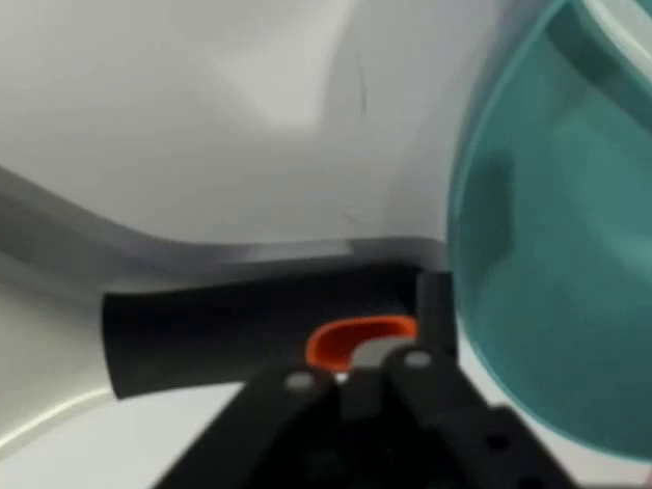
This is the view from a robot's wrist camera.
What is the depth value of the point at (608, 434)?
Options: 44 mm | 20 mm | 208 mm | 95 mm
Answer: 208 mm
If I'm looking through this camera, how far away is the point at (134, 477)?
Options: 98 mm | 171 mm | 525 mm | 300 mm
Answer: 300 mm
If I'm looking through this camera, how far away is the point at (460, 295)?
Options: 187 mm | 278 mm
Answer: 187 mm
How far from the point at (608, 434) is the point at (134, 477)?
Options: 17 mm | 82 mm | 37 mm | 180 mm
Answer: 180 mm
